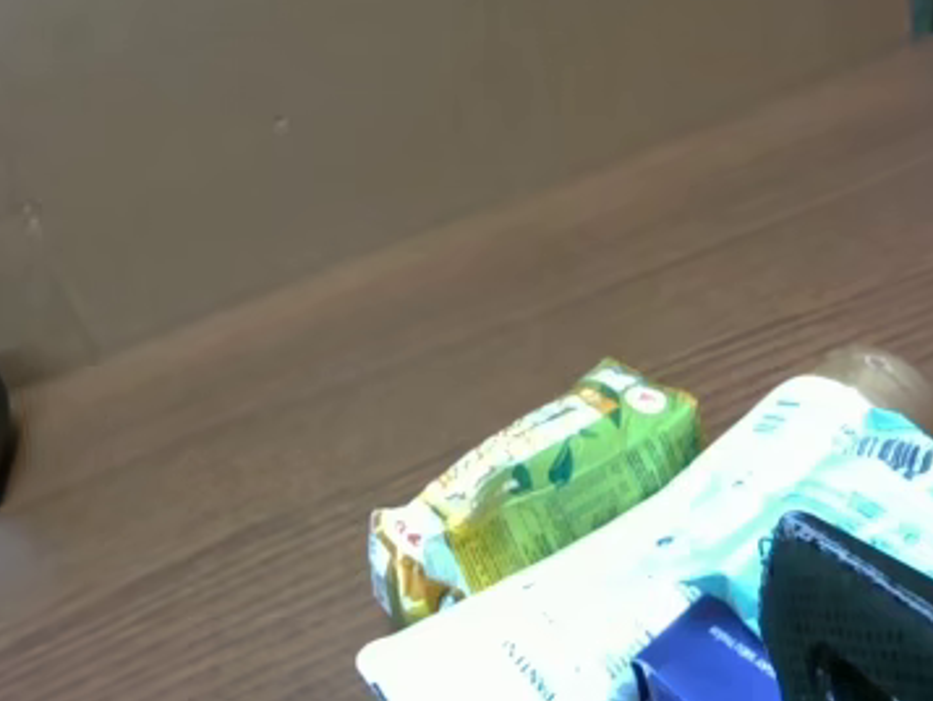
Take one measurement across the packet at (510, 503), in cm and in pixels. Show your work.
Real size ~ 13.5 cm
Opposite edges: (376, 592), (680, 393)
Size in the image = sqrt((680 - 376)**2 + (592 - 393)**2) = 363 px
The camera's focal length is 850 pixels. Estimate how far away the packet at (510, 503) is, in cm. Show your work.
Depth = focal length * real size / size in the image = 850 * 13.5 / 363 = 31.6 cm
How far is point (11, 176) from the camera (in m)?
0.606
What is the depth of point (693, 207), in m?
0.530
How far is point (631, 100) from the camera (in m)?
0.635
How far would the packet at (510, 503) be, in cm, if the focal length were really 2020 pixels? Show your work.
Depth = focal length * real size / size in the image = 2020 * 13.5 / 363 = 75.1 cm
